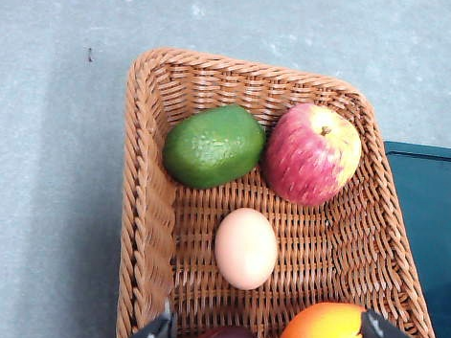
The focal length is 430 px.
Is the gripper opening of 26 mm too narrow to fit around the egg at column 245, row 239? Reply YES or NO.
YES
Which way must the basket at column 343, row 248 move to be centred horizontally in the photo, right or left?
left
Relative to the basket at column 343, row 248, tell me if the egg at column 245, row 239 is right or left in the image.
left
